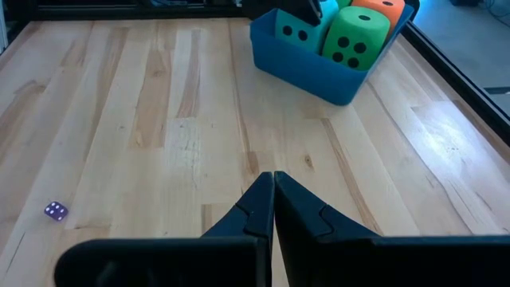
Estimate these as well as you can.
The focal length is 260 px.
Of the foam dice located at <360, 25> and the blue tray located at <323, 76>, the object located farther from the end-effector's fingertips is the foam dice.
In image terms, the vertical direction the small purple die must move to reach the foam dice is up.
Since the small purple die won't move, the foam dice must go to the left in the image to meet it.
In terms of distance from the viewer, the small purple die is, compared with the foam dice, closer.
